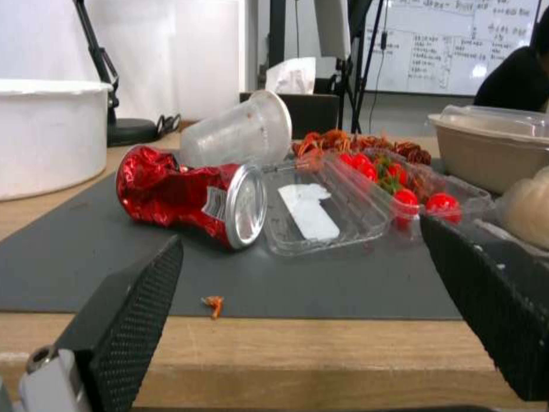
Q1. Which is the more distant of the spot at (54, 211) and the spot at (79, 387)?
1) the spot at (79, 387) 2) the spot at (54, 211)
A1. 2

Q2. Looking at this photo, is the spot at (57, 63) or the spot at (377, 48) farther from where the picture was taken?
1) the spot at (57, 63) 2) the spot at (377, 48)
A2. 2

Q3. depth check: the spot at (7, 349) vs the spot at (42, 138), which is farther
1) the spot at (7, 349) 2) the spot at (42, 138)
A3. 2

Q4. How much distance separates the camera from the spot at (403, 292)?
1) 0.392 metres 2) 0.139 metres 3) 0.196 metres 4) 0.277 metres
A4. 3

